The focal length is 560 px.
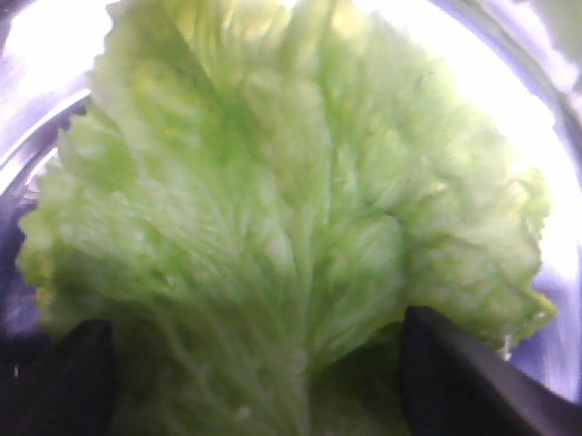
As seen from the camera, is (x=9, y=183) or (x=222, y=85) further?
(x=9, y=183)

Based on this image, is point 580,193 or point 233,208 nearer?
point 233,208

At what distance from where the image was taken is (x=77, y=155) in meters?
0.102

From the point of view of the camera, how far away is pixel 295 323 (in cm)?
10.9

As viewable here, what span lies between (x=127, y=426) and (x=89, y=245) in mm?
38

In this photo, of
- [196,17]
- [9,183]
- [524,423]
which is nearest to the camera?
[524,423]

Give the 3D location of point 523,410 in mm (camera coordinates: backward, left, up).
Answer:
(-82, -32, -27)

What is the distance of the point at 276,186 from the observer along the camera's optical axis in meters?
0.106

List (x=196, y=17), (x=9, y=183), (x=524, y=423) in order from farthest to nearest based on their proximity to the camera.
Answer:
(x=9, y=183) > (x=196, y=17) > (x=524, y=423)

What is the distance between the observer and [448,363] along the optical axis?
96mm

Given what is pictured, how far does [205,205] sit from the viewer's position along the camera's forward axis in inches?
4.11

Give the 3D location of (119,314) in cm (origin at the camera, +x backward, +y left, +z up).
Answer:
(-11.0, 3.4, -1.9)

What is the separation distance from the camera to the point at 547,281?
135mm

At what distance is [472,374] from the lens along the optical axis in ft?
0.300

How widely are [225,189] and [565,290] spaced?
0.279 ft

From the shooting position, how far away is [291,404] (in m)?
0.110

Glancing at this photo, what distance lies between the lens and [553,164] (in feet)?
0.439

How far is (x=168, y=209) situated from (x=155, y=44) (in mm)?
30

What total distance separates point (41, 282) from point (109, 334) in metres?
0.018

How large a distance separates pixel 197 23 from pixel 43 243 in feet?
0.170

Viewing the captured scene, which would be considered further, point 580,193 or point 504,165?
point 580,193

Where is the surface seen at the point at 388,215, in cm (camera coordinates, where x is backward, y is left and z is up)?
(-11.1, -1.9, 0.1)
